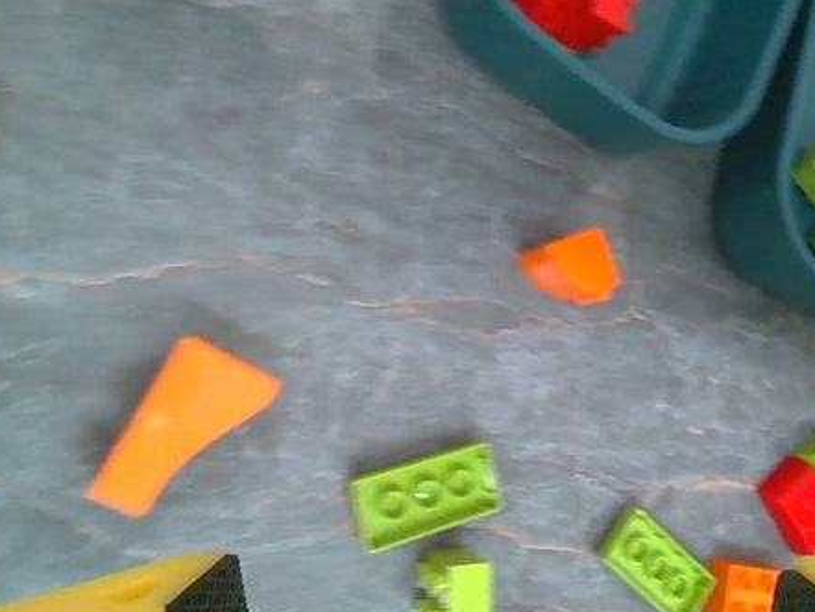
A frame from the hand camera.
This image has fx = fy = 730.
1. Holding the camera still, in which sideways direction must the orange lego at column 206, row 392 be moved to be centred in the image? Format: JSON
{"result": "right"}
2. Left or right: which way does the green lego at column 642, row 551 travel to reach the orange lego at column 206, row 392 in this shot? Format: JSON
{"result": "left"}
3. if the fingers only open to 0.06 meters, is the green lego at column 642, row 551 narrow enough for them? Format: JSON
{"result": true}
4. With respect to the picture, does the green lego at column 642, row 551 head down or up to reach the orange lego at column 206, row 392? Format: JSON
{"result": "up"}
